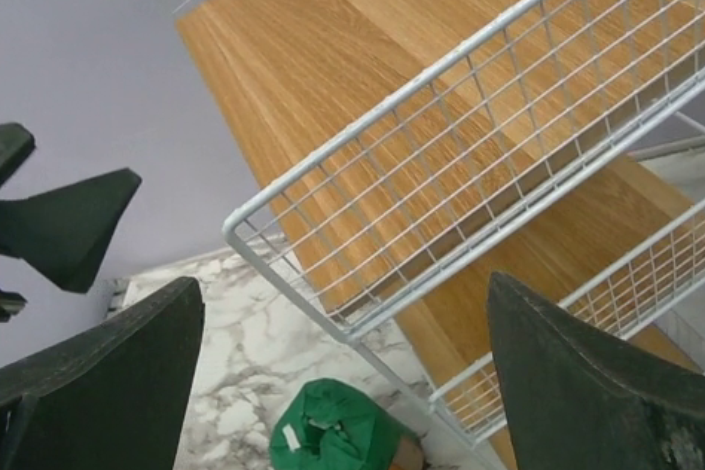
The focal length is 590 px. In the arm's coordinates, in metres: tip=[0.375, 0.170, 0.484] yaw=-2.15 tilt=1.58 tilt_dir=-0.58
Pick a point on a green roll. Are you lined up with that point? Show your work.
Green roll: pixel (347, 458)
Where the gripper would land, going straight down: (416, 370)
Error right in the image: about -0.170 m
Error up in the image: about 0.079 m (measured in the arm's xy plane; from this camera angle, the point appears below the landing spot)
Image right, in the arm's axes = (cos(yaw), sin(yaw)) = (cos(-2.15), sin(-2.15)) = (-0.547, -0.837)
Image up, in the arm's axes = (-sin(yaw), cos(yaw)) = (0.837, -0.547)
Move = error right * image right + error up * image up = -0.170 * (-0.547, -0.837) + 0.079 * (0.837, -0.547) = (0.159, 0.099) m
Target = tip + move = (0.375, 0.170) + (0.159, 0.099) = (0.534, 0.269) m
Distance to move = sqrt(0.159^2 + 0.099^2) = 0.187 m
Lined up (within 0.02 m)? 0.187 >= 0.02, so no
